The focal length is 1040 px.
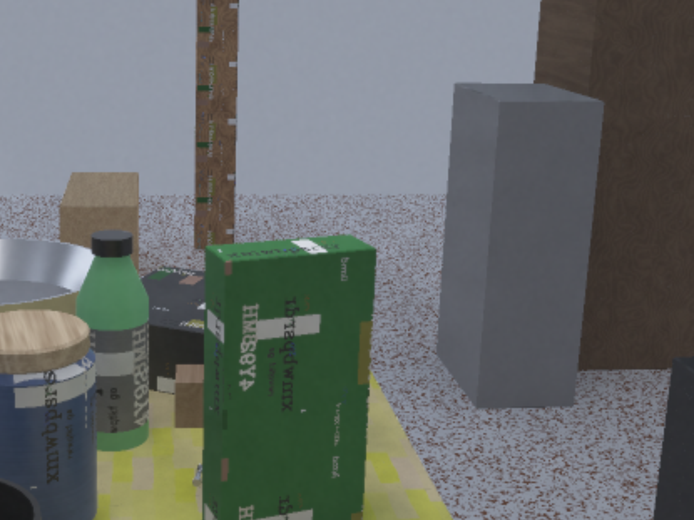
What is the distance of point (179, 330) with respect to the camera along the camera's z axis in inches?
33.22

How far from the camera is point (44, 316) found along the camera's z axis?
64.7cm

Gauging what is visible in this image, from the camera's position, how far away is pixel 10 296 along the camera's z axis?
3.511 feet

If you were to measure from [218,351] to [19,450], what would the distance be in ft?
0.429

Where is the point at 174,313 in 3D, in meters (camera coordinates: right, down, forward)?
(-0.148, 0.046, 0.880)

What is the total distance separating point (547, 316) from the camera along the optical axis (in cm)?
283.7

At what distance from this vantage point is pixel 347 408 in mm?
653

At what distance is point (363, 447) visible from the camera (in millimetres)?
666

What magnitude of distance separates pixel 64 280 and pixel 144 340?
398 millimetres

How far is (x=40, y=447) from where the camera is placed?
60.4 centimetres

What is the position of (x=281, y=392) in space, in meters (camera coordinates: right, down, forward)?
(-0.040, 0.080, 0.629)

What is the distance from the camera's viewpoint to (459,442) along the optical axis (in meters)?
2.673
